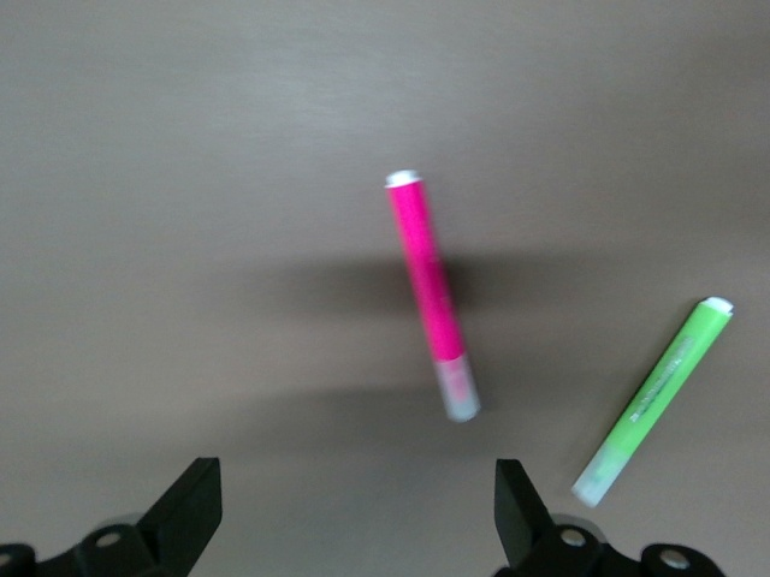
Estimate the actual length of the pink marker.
Maybe 136 millimeters.
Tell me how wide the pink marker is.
16 millimeters or so.
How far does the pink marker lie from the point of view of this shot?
It's 217 millimeters away.
